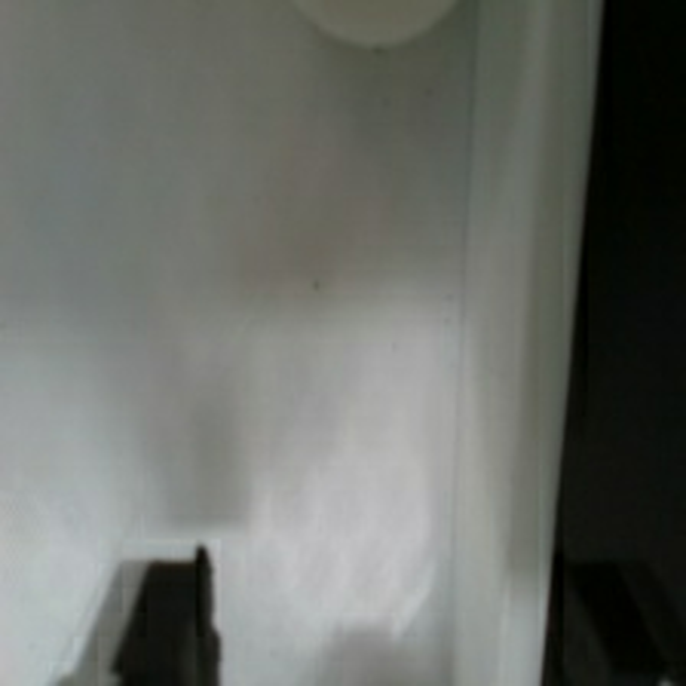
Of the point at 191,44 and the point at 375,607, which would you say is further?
the point at 375,607

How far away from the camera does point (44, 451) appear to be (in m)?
0.093

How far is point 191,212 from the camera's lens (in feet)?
0.281

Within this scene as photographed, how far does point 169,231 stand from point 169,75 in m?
0.015

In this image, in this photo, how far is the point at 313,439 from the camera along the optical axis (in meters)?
0.095

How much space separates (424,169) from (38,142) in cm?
6.6

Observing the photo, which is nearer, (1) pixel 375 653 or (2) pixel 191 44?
(2) pixel 191 44

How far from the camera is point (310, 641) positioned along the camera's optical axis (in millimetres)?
105

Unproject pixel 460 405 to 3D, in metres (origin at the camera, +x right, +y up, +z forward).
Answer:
(0.021, -0.007, 0.088)

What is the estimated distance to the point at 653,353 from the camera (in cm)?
8.5

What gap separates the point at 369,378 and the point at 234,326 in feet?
0.086

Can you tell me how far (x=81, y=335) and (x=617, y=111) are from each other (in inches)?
3.71

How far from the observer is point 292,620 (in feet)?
0.339

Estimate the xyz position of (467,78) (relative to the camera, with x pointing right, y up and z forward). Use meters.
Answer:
(0.020, 0.025, 0.082)

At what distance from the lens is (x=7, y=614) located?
0.323 ft

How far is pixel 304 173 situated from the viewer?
0.279ft

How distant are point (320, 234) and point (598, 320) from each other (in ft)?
0.160

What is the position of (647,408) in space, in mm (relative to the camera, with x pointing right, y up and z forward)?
(54, -7, 88)

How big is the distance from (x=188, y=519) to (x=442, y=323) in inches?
2.17

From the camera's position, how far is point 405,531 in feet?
0.330
